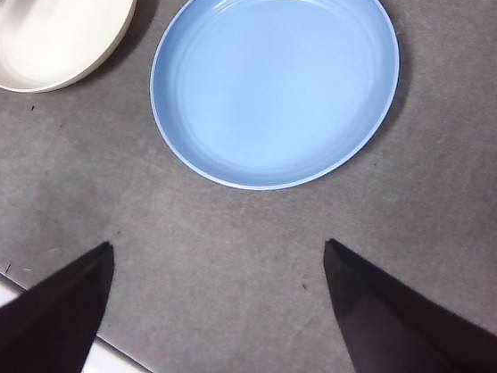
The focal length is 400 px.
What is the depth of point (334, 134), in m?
0.32
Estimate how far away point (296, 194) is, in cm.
31.8
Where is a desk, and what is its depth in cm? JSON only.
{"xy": [220, 239], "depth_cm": 32.5}
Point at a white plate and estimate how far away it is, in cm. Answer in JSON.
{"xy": [55, 16], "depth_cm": 42.7}
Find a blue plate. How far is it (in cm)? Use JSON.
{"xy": [275, 74], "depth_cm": 34.5}
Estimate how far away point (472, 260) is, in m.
0.27
